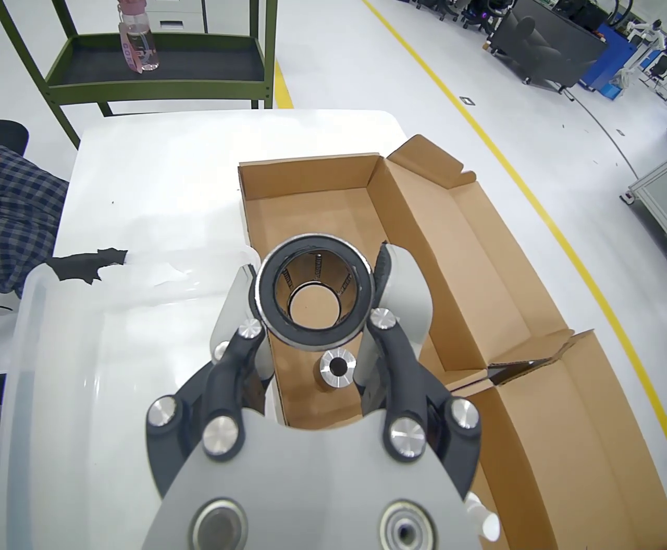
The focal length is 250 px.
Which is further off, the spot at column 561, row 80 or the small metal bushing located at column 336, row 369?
spot at column 561, row 80

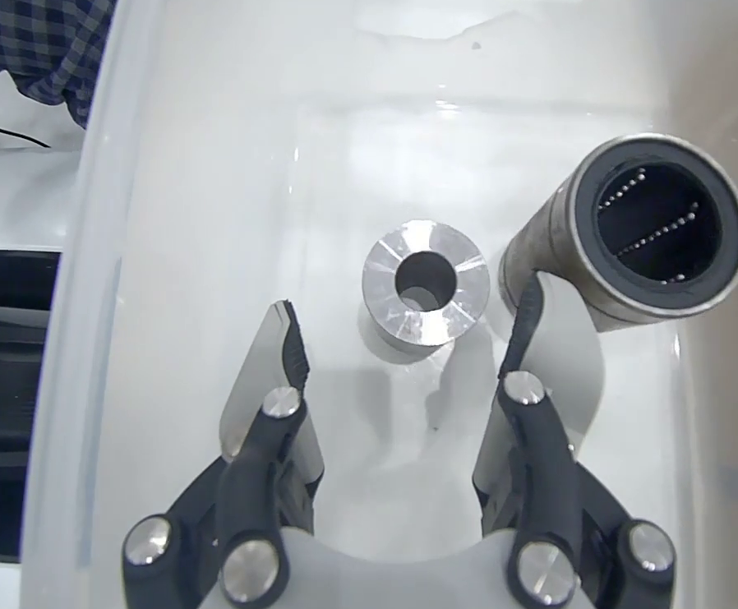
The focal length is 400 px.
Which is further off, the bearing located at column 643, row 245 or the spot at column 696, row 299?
bearing located at column 643, row 245

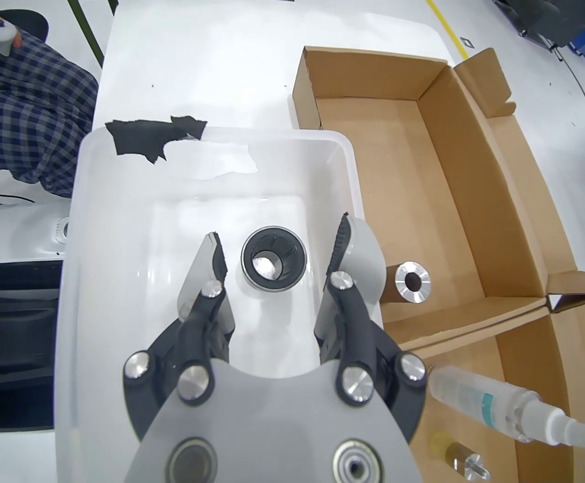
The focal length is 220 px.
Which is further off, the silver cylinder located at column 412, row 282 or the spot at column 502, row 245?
spot at column 502, row 245

